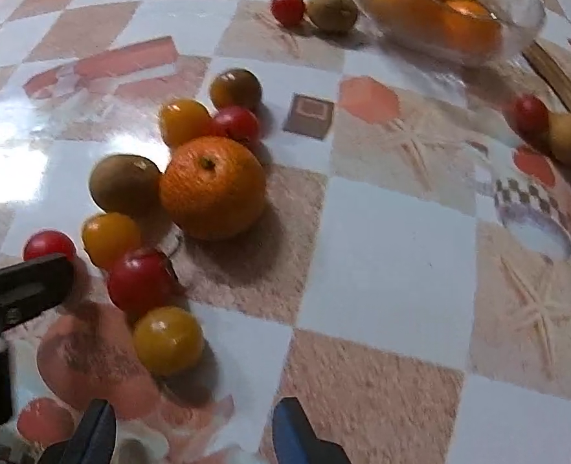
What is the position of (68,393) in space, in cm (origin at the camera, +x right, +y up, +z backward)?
(-7.7, -5.7, -11.9)

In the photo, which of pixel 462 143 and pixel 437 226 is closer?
pixel 437 226

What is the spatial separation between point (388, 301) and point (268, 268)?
0.146ft

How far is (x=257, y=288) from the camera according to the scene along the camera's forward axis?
0.14m

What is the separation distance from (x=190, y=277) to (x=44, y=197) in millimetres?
82

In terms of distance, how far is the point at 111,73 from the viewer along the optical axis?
191 millimetres

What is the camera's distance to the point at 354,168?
163 mm

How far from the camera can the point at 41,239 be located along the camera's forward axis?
0.13 meters

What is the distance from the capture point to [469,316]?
0.14 metres

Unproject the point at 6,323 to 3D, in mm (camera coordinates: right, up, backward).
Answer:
(-77, -23, -89)

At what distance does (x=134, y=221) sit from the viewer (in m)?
0.14

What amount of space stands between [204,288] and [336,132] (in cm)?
8.8

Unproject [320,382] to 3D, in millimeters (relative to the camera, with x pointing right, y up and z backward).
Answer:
(13, -49, -125)

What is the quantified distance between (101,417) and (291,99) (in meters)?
0.15

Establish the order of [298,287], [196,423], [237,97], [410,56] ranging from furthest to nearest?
[410,56] → [237,97] → [298,287] → [196,423]

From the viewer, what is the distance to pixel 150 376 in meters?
0.12

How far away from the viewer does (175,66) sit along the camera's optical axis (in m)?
0.19

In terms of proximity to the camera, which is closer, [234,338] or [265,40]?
[234,338]

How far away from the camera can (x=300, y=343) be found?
13.1 cm

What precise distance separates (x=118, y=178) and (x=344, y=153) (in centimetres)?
9.1

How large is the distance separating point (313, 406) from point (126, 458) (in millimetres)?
66

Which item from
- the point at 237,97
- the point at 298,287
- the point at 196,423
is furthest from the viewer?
the point at 237,97

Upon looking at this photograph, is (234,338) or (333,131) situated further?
(333,131)
